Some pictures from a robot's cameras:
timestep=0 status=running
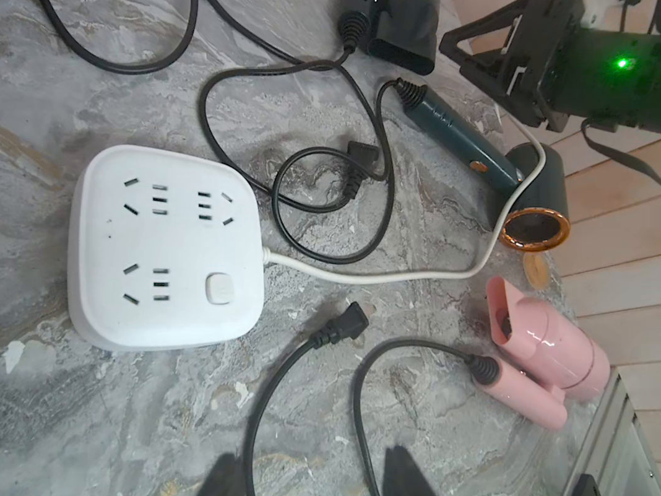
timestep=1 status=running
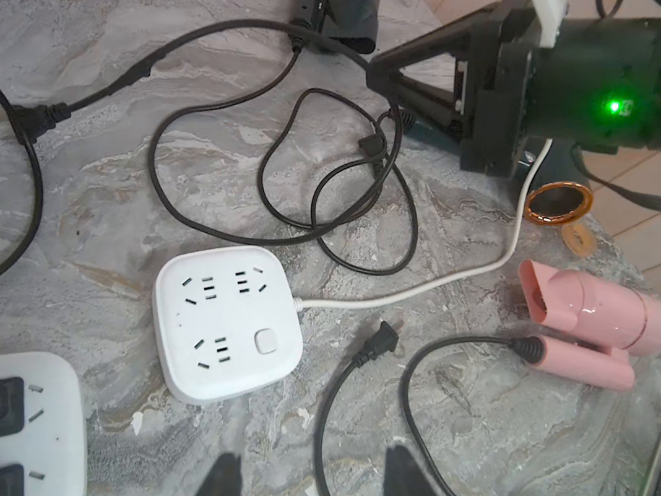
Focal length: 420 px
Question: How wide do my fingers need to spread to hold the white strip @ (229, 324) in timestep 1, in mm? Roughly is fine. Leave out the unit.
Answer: 98

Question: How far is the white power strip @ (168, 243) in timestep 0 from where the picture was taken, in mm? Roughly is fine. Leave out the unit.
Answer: 211

